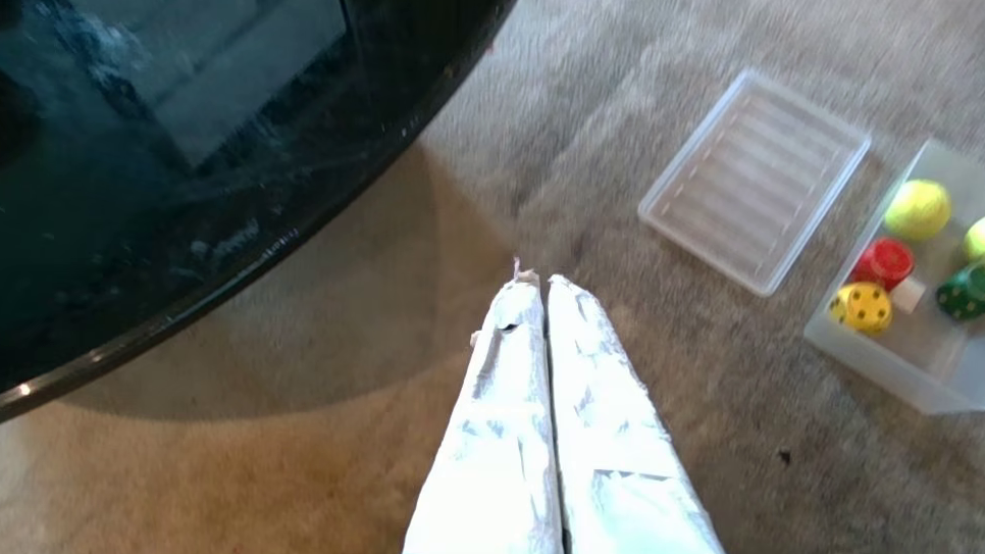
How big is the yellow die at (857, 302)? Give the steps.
Actual size ≈ 6.0 cm
Opposite edges: (837, 293), (890, 319)
Apparent size = √((890 - 837)² + (319 - 293)²) = 59 px
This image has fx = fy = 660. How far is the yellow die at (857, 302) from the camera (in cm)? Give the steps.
Depth = focal length · actual size / apparent size = 660 · 6.0 / 59 = 67.1 cm
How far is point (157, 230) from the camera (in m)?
0.308
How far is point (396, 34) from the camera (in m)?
0.346
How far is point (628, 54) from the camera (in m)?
0.889
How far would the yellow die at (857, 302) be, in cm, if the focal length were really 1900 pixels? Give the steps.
Depth = focal length · actual size / apparent size = 1900 · 6.0 / 59 = 193.2 cm
